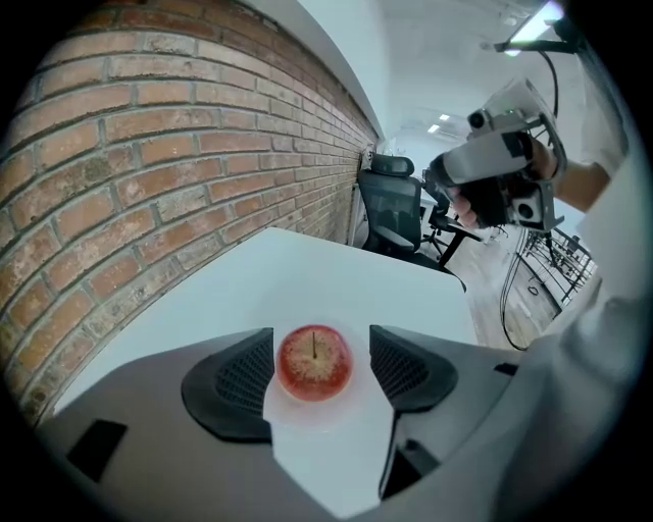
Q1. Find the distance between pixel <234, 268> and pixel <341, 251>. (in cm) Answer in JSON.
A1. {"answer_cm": 26.6}

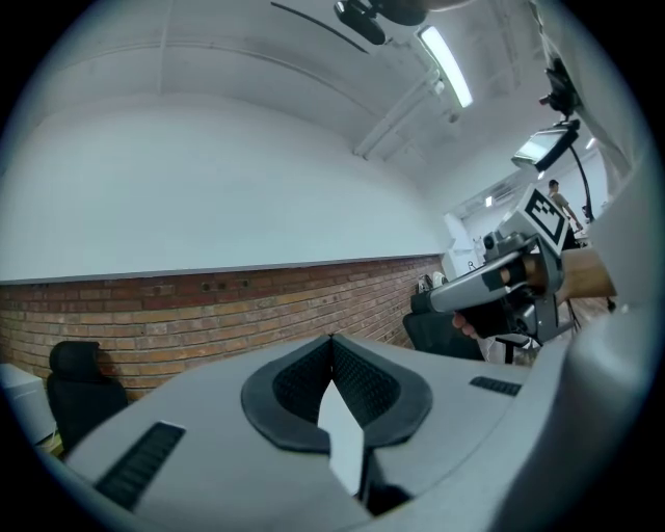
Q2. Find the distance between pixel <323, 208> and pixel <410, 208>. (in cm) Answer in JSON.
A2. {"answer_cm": 172.0}

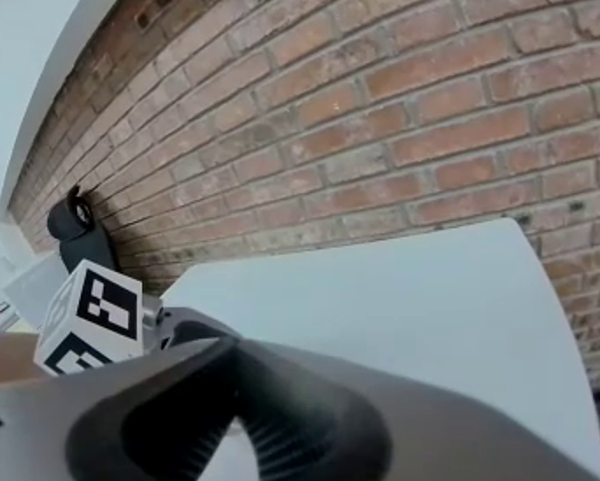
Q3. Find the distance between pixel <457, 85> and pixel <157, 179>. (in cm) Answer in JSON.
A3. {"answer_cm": 68.3}

